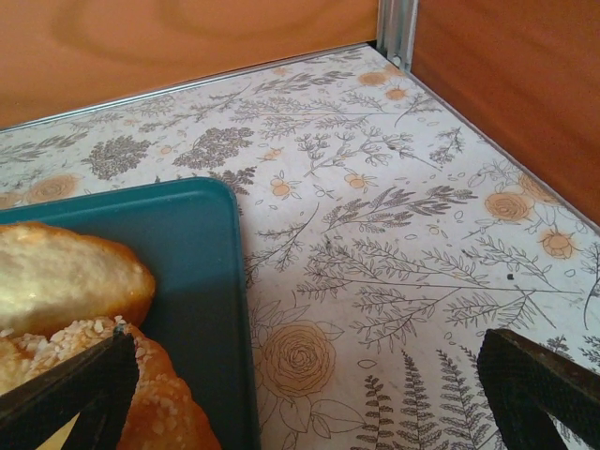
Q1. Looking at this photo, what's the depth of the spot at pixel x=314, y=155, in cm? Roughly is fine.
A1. about 30 centimetres

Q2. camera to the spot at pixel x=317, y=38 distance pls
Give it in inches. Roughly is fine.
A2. about 18 inches

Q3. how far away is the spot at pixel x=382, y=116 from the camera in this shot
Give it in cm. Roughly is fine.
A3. about 33 centimetres

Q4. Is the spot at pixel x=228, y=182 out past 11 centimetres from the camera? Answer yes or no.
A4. yes

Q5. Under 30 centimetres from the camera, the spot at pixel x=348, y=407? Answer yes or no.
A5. yes

